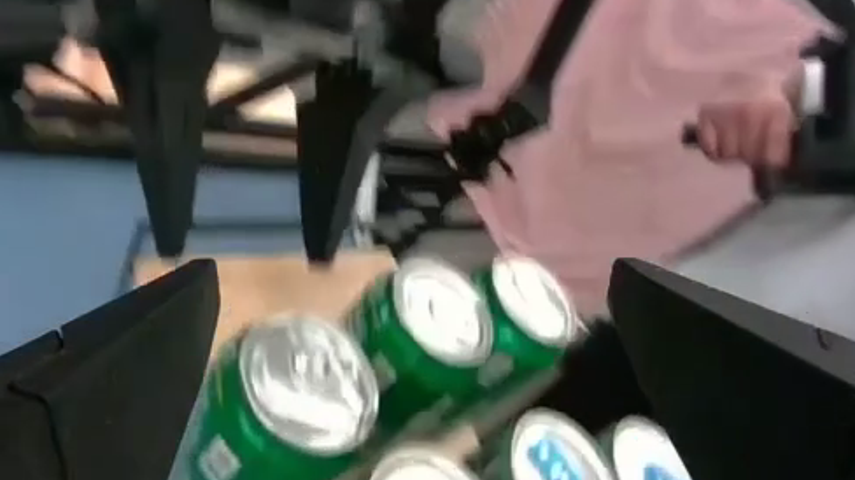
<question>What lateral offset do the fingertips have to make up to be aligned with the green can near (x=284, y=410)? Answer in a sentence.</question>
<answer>The side offset from the fingertips to the green can near (x=284, y=410) works out to 1.5 inches to the left.</answer>
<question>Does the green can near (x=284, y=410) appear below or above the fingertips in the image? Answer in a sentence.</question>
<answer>The green can near (x=284, y=410) appears below the fingertips in the image.</answer>
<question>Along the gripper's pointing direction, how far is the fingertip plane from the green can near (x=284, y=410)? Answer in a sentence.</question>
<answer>Ignoring sideways offset, the green can near (x=284, y=410) is ahead of the fingertips along the gripper's axis by 2.4 inches.</answer>
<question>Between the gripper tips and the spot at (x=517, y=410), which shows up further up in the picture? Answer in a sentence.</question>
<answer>The gripper tips are further up in the picture.</answer>
